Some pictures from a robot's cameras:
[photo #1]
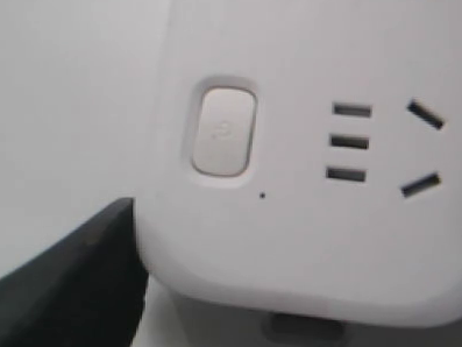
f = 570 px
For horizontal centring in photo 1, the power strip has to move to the left.
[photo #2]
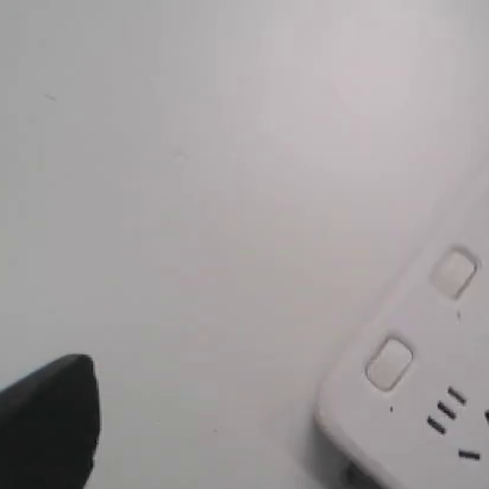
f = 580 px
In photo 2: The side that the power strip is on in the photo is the right.
